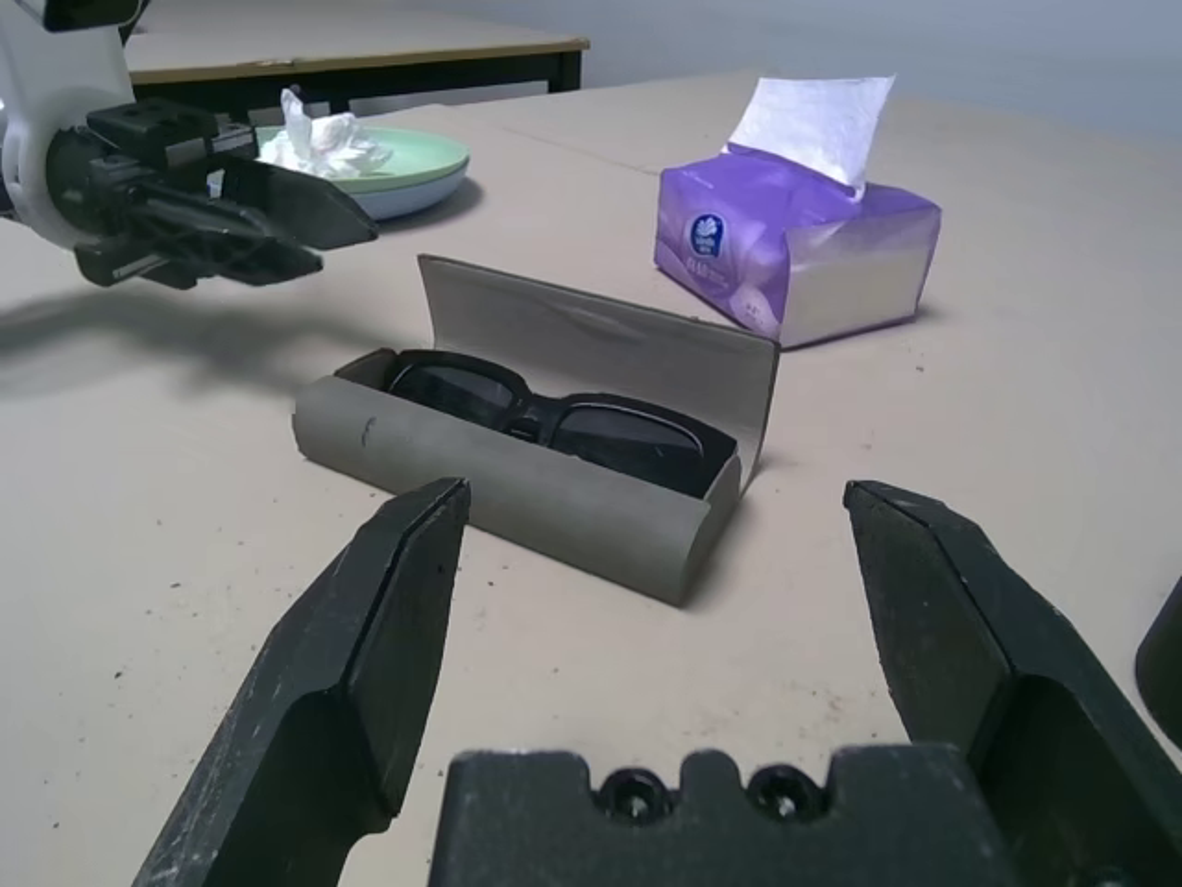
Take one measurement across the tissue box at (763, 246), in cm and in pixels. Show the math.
Real span: about 14.3 cm
Endpoints: (659, 218), (921, 289)
Span in pixels = sqrt((921 - 659)^2 + (289 - 218)^2) = 271 px
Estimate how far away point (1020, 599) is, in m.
0.09
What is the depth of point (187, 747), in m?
0.17
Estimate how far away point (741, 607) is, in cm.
21.5
